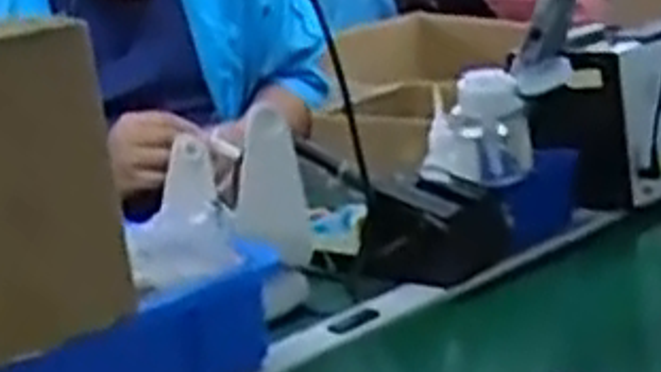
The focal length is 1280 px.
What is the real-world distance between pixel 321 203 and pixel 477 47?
1102 mm

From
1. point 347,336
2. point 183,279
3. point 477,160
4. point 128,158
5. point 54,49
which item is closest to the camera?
point 54,49

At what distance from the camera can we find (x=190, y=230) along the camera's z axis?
842 millimetres

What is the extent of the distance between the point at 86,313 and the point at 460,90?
0.433 meters

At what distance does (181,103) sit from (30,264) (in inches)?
33.64

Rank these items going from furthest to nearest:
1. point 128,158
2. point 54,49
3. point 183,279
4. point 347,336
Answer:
point 128,158
point 347,336
point 183,279
point 54,49

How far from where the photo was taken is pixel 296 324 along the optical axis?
3.219 ft

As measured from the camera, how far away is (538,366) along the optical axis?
1.012 metres

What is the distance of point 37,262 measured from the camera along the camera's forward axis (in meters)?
0.719

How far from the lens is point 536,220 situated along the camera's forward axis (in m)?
1.106

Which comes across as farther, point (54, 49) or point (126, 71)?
point (126, 71)

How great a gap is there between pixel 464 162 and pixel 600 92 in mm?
133

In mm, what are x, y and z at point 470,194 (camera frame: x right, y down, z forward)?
(112, 7, 1016)

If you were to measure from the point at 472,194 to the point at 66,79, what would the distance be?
0.393m

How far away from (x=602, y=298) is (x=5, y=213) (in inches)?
20.76

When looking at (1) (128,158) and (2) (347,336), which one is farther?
(1) (128,158)

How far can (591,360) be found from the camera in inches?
40.40

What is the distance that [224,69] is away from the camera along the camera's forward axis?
5.197 ft

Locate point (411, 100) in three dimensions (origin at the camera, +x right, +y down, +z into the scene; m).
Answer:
(0.087, -0.091, 1.368)

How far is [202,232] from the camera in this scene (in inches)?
33.25

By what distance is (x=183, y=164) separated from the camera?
1.113 m

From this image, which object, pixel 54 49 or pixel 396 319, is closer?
pixel 54 49

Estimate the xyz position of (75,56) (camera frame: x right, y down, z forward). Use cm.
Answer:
(-14.5, -7.4, 73.2)
